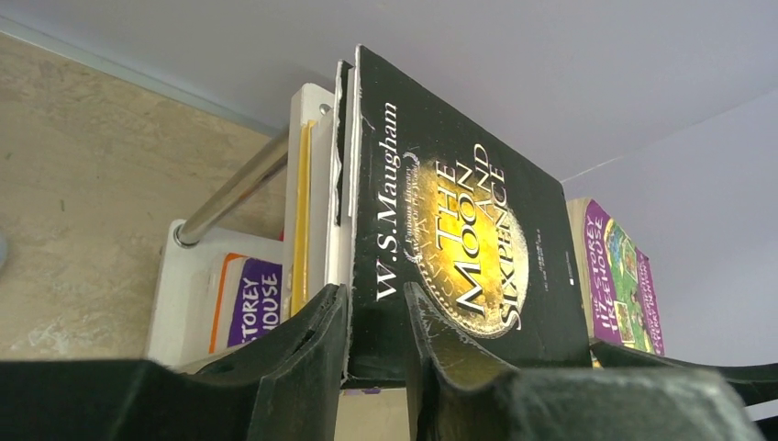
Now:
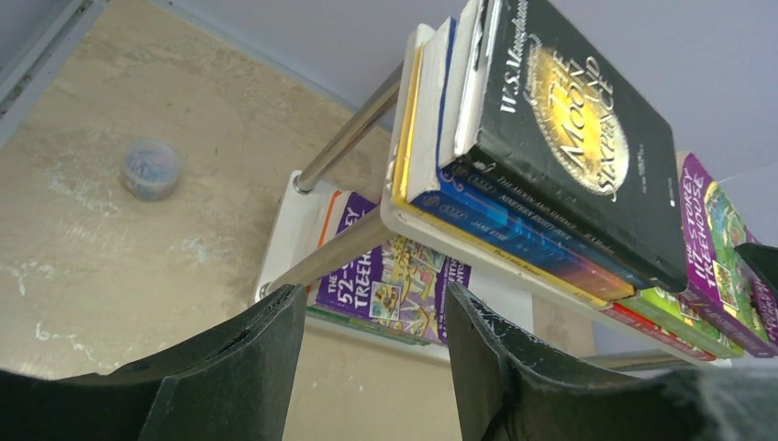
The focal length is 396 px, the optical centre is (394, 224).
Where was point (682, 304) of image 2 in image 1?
hidden
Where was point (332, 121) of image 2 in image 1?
[215, 140]
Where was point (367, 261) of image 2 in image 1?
hidden
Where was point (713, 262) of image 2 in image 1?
[614, 303]
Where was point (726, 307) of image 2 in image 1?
[626, 344]
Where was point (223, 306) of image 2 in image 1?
hidden
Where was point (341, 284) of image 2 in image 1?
hidden
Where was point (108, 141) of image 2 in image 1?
out of view
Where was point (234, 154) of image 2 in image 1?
[90, 204]
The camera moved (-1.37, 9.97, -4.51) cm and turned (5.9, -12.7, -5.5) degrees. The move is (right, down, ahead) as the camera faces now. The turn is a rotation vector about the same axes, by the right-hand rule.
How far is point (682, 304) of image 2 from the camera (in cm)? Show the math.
Match in image 1: hidden, so can't triangulate
Estimated depth ~ 34.2 cm
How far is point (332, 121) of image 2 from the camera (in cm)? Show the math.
Match in image 1: (215, 140)
Lens distortion: small
With the camera's turn undone = (215, 140) rotated by (-5.9, 12.7, 5.5) degrees = (321, 175)
Shift in y = 175 - 121 = 54 px
Pixels from centre = 175 - 224 = -49 px
Depth = (focal length * move down - pixels from centre * move ahead) / shift = (396 * 9.97 - (-49) * (-4.51)) / 54 = (3948.12 - 220.99) / 54 = 3727.13 / 54 = 69.0 cm
